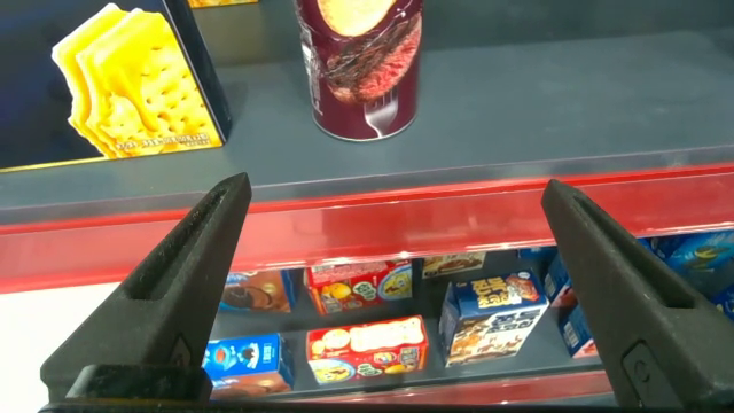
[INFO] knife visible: false
[INFO] maroon can in frame: true
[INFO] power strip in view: false
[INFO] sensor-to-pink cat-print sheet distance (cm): can't see any pink cat-print sheet
